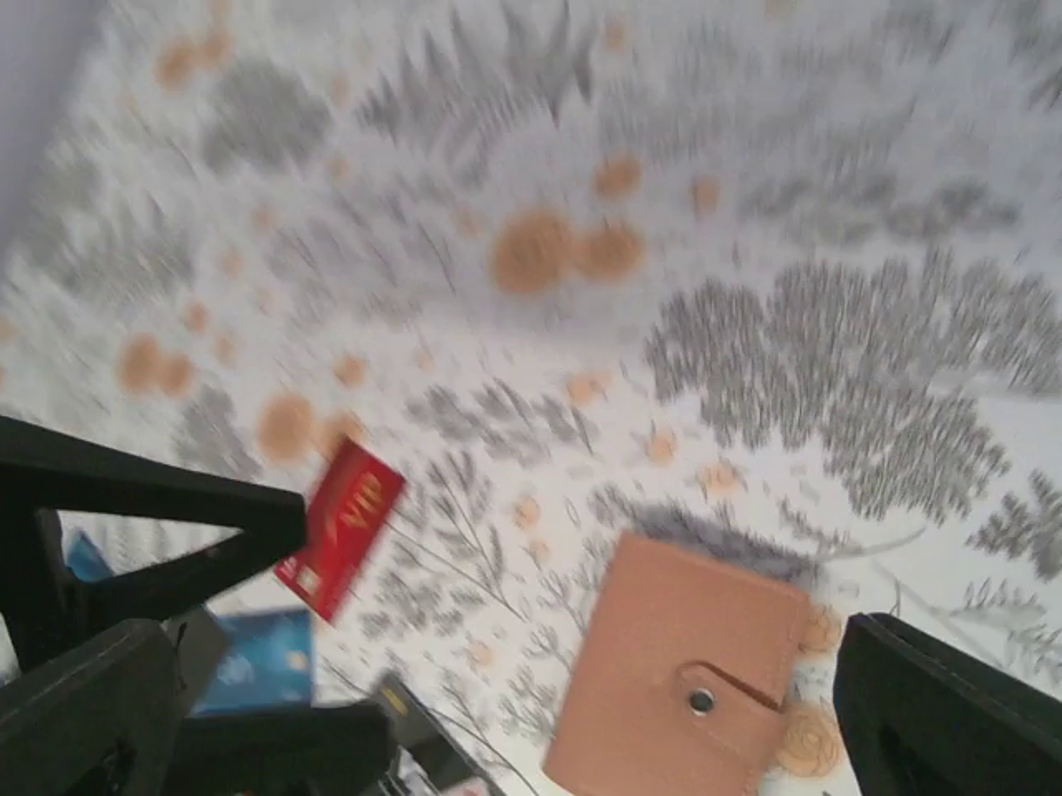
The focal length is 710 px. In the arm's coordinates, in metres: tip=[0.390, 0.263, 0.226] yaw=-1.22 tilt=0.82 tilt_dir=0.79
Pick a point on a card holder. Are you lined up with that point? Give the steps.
Card holder: pixel (669, 728)
Where the gripper would land, going straight down: (740, 625)
Offset right in the picture ≈ -0.030 m
Offset up in the picture ≈ -0.038 m
Picture right, in the arm's axes = (cos(yaw), sin(yaw)) = (cos(-1.22), sin(-1.22)) = (0.344, -0.939)
Picture up, in the arm's axes = (-sin(yaw), cos(yaw)) = (0.939, 0.344)
Move = offset right × picture right + offset up × picture up = -0.030 × (0.344, -0.939) + (-0.038) × (0.939, 0.344) = (-0.046, 0.015) m
Goal = tip + move = (0.390, 0.263) + (-0.046, 0.015) = (0.344, 0.278) m
Length of the move = √((-0.046)² + 0.015²) = 0.048 m
Lined up (within 0.02 m)? 0.048 ≥ 0.02, so no
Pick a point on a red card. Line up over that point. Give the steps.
Red card: pixel (362, 485)
Where the gripper would land, going straight down: (740, 625)
Offset right in the picture ≈ -0.188 m
Offset up in the picture ≈ 0.069 m
Picture right, in the arm's axes = (cos(yaw), sin(yaw)) = (cos(-1.22), sin(-1.22)) = (0.344, -0.939)
Picture up, in the arm's axes = (-sin(yaw), cos(yaw)) = (0.939, 0.344)
Move = offset right × picture right + offset up × picture up = -0.188 × (0.344, -0.939) + 0.069 × (0.939, 0.344) = (0.000, 0.200) m
Goal = tip + move = (0.390, 0.263) + (0.000, 0.200) = (0.390, 0.463) m
Length of the move = √(0.000² + 0.200²) = 0.200 m
Already lined up (within 0.02 m)? 0.200 ≥ 0.02, so no
